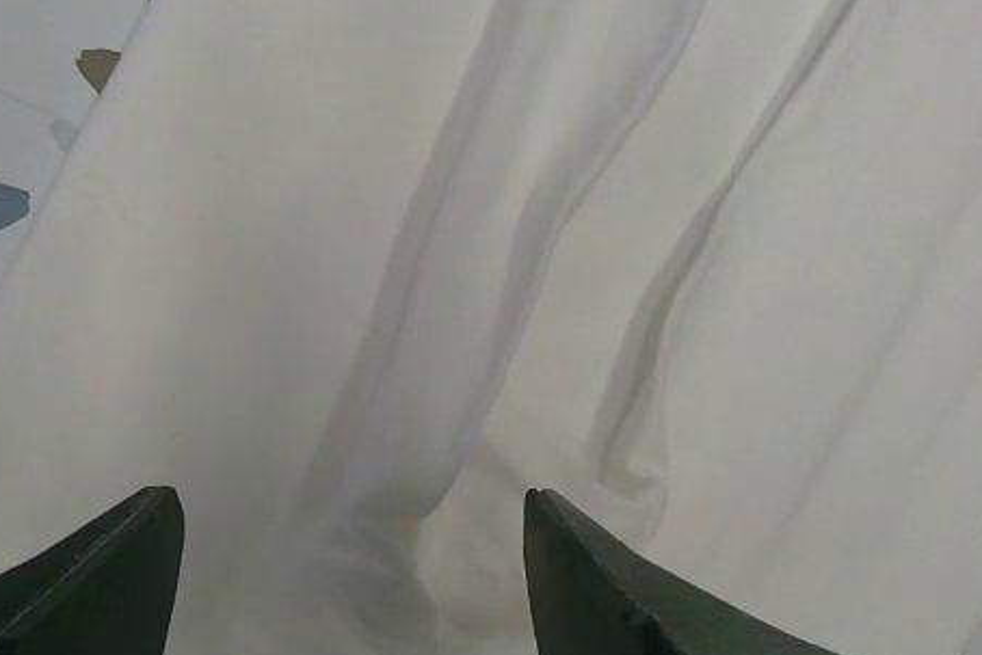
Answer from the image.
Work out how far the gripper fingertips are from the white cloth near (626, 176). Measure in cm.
9.8 centimeters

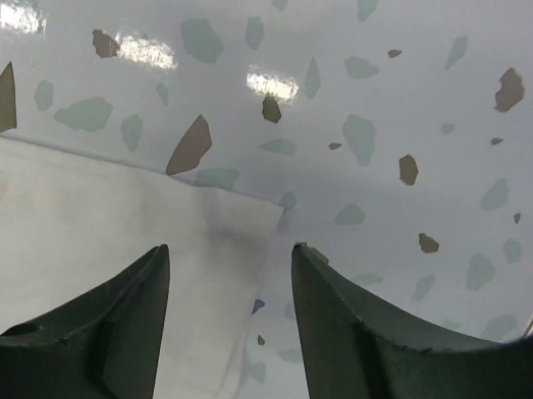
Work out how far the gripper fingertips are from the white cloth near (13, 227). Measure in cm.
9.6 centimeters

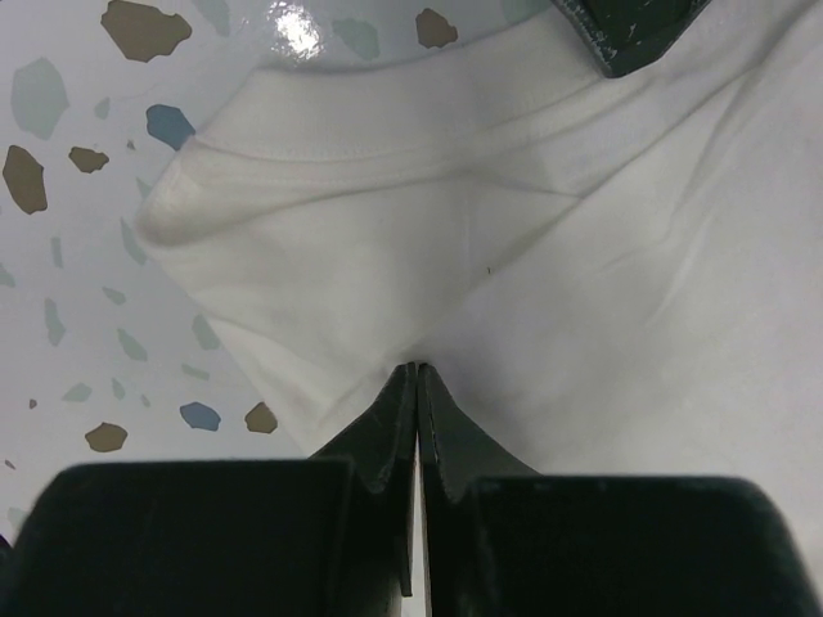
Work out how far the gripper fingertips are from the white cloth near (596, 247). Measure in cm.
6.2 centimeters

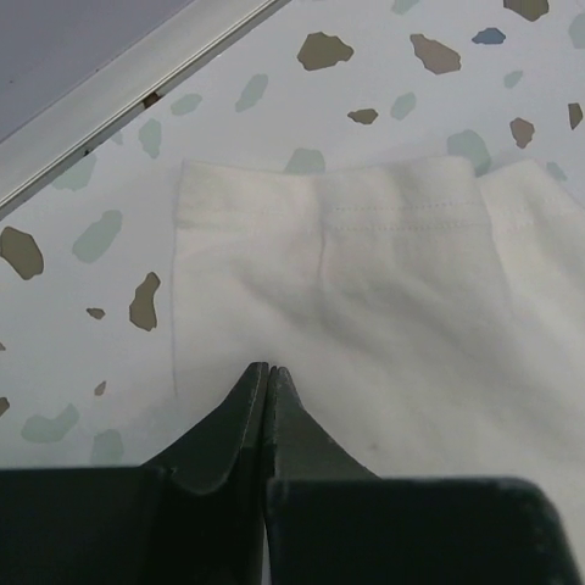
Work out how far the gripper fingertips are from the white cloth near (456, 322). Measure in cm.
6.3 centimeters

